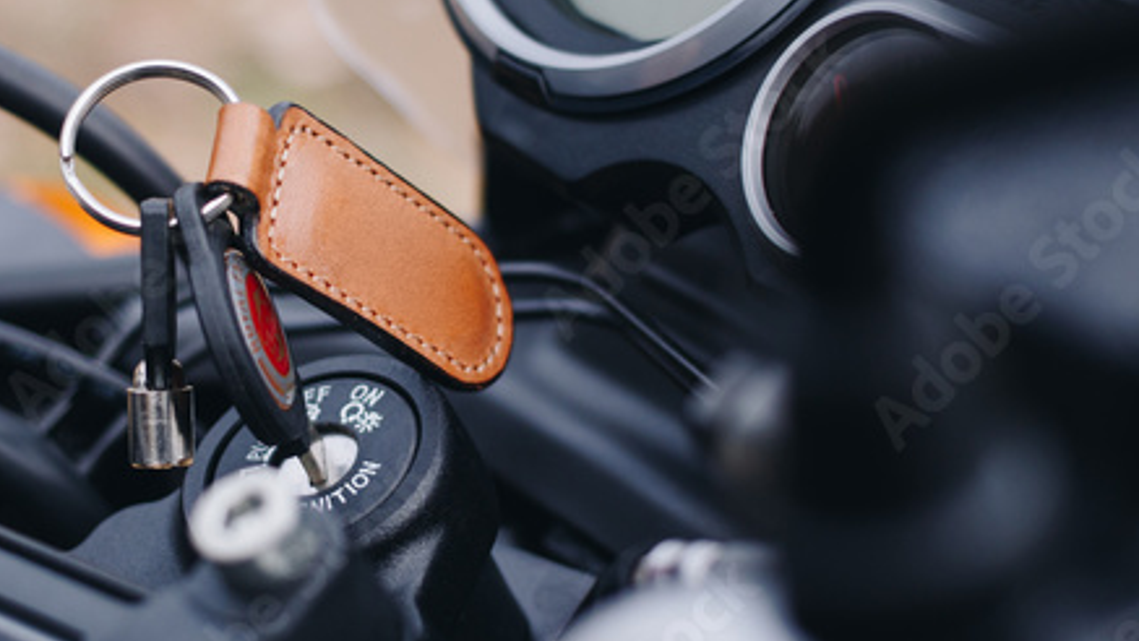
the metal key ring at pixel (97, 100) measured width ... 3.0 cm
camera depth of the brown leather keychain at pixel (334, 227) ... 42.6 cm
distance from camera to the metal key ring at pixel (97, 100) ... 45.5 cm
